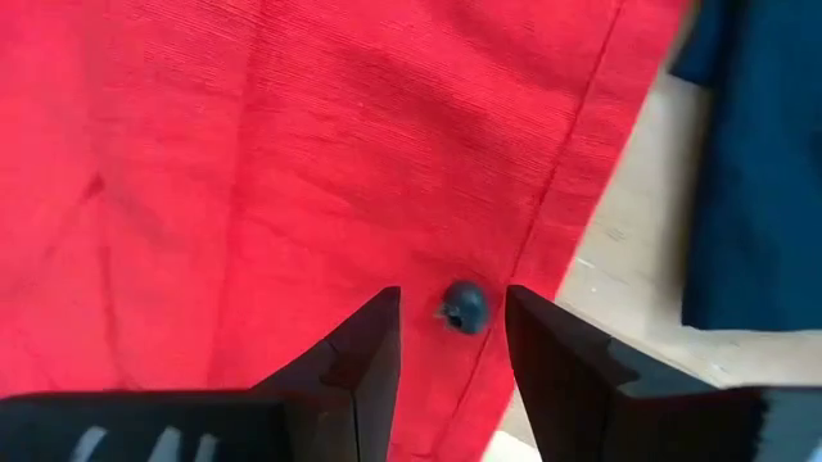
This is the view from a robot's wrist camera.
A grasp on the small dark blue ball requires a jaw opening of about 1.5cm.
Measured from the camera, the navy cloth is 10.3cm away.
